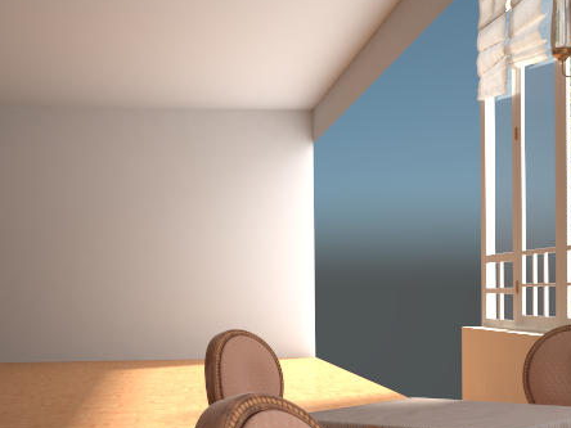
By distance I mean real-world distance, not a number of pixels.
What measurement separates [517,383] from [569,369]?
2680 mm

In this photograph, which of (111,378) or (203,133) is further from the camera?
(203,133)

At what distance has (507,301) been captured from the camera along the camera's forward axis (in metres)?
7.65

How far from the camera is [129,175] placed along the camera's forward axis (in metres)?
18.2

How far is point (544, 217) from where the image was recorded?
22.7ft

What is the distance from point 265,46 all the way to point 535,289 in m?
7.47

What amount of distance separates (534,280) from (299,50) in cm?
756

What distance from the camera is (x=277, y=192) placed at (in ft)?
60.6

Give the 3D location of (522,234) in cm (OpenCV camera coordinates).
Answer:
(153, 13, 732)

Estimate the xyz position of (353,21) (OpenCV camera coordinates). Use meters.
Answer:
(0.74, -2.08, 12.61)

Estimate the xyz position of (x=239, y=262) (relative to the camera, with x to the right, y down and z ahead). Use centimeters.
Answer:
(-73, 79, 1833)

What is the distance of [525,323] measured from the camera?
722 centimetres

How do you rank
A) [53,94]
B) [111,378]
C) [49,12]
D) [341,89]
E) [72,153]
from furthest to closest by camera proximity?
[72,153], [53,94], [341,89], [111,378], [49,12]

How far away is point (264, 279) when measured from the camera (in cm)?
1836

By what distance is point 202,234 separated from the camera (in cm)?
1829

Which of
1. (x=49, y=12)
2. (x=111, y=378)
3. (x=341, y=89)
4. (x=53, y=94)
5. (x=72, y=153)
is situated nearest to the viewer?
(x=49, y=12)

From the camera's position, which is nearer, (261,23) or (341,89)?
(261,23)

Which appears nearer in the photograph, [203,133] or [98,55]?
[98,55]

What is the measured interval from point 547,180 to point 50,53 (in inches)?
343

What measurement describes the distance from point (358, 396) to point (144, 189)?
7.79m

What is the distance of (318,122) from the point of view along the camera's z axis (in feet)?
58.9

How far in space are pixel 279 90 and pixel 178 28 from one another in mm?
4093

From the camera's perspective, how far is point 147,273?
18171mm
